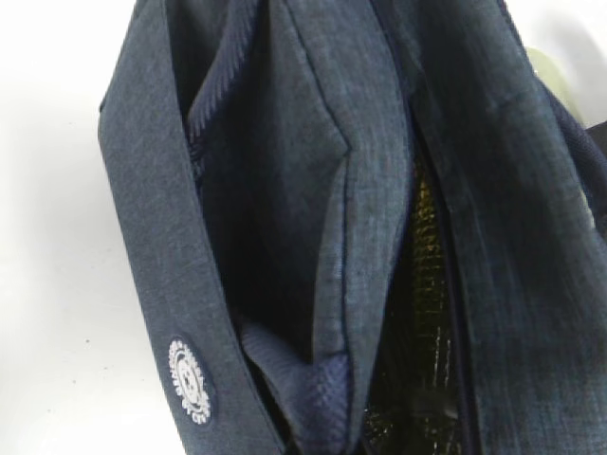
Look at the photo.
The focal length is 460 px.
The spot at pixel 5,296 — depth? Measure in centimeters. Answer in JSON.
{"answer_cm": 24.6}
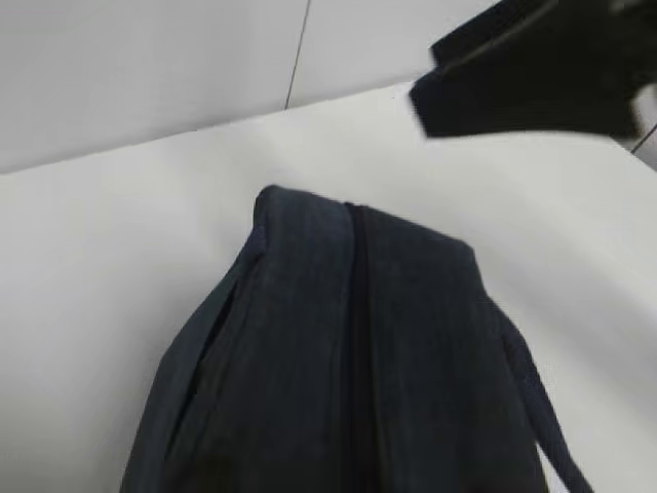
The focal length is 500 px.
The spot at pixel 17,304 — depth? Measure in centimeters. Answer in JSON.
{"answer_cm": 33.5}
